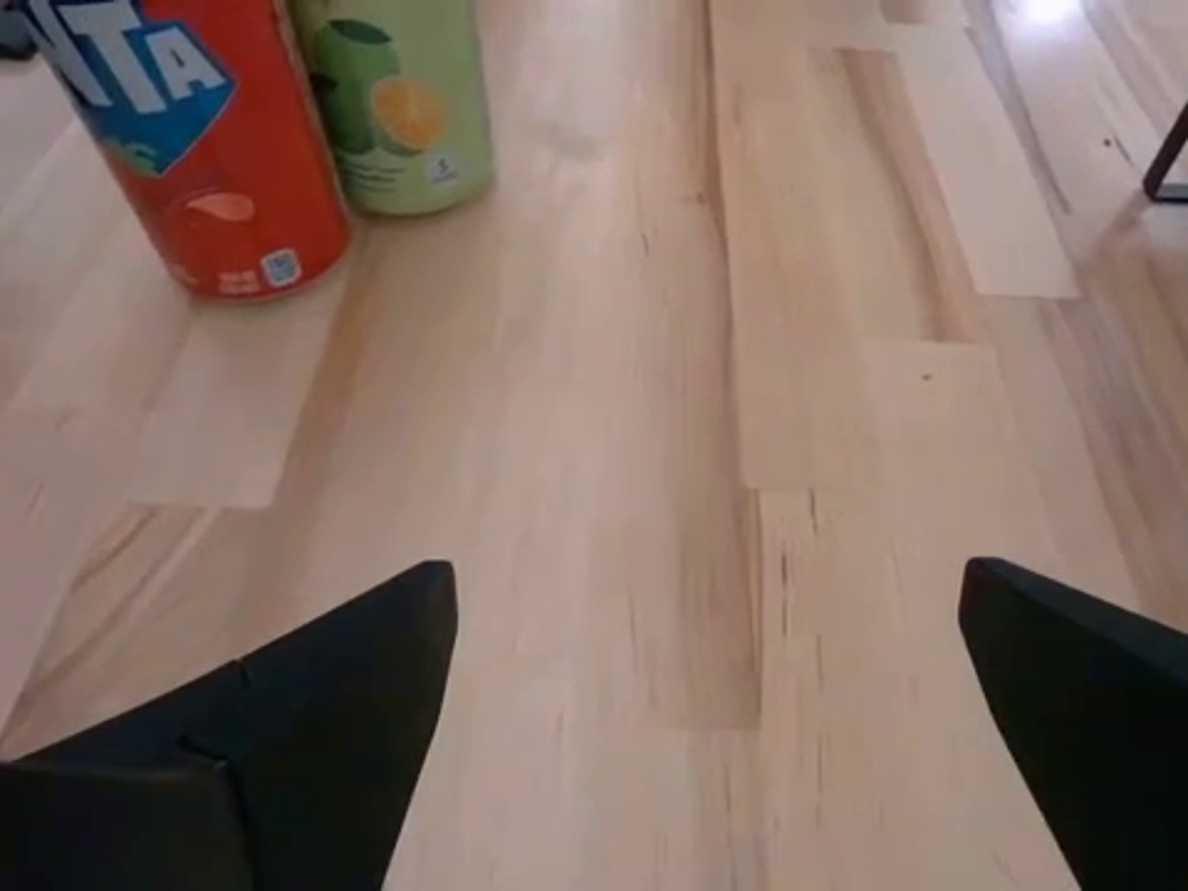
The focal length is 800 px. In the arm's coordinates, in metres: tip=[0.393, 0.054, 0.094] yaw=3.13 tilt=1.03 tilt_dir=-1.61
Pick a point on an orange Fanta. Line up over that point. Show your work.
Orange Fanta: at (179, 65)
Going straight down, the gripper lands at: (668, 800)
Offset right in the picture ≈ -0.133 m
Offset up in the picture ≈ 0.156 m
Picture right, in the arm's axes = (cos(yaw), sin(yaw)) = (cos(3.13), sin(3.13)) = (-1.000, 0.012)
Picture up, in the arm's axes = (-sin(yaw), cos(yaw)) = (-0.012, -1.000)
Move = offset right × picture right + offset up × picture up = -0.133 × (-1.000, 0.012) + 0.156 × (-0.012, -1.000) = (0.131, -0.158) m
Goal = tip + move = (0.393, 0.054) + (0.131, -0.158) = (0.524, -0.104) m
Length of the move = √(0.131² + (-0.158)²) = 0.205 m
Lined up to begin with (within 0.02 m)? 0.205 ≥ 0.02, so no
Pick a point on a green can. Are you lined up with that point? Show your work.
Green can: at (392, 53)
Going straight down, the gripper lands at: (668, 800)
Offset right in the picture ≈ -0.090 m
Offset up in the picture ≈ 0.204 m
Picture right, in the arm's axes = (cos(yaw), sin(yaw)) = (cos(3.13), sin(3.13)) = (-1.000, 0.012)
Picture up, in the arm's axes = (-sin(yaw), cos(yaw)) = (-0.012, -1.000)
Move = offset right × picture right + offset up × picture up = -0.090 × (-1.000, 0.012) + 0.204 × (-0.012, -1.000) = (0.088, -0.205) m
Goal = tip + move = (0.393, 0.054) + (0.088, -0.205) = (0.481, -0.151) m
Length of the move = √(0.088² + (-0.205)²) = 0.223 m
Lined up (within 0.02 m)? 0.223 ≥ 0.02, so no
